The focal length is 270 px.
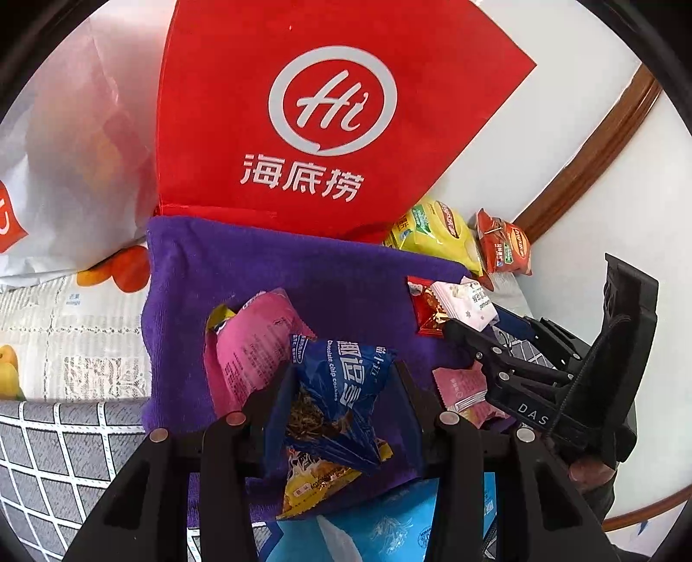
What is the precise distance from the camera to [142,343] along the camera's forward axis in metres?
0.157

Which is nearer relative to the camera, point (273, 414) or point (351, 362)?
point (273, 414)

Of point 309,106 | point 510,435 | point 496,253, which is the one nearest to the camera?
point 510,435

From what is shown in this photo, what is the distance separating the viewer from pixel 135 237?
0.184 m

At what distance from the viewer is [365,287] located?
0.868 feet

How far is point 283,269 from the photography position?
229mm

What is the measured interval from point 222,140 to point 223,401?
0.159 meters

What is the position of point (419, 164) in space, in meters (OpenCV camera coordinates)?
(0.064, -0.111, 0.190)

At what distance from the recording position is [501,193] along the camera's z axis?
0.434m

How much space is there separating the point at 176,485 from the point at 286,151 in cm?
19.2

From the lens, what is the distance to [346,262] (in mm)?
253

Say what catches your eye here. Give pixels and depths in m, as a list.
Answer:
- pink packet (255, 341): 0.134 m
- yellow packet (312, 483): 0.110 m
- purple towel (268, 263): 0.221 m
- crumpled blue chocolate-chip cookie packet (346, 368): 0.108 m

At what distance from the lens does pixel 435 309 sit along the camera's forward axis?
0.871ft

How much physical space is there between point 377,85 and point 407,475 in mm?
263

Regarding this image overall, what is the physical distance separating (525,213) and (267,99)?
62.8 cm

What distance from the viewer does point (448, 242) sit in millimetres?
330

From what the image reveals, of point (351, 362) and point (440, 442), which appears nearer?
point (440, 442)

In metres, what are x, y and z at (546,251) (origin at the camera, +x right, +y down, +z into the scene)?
(0.499, -0.119, 0.500)
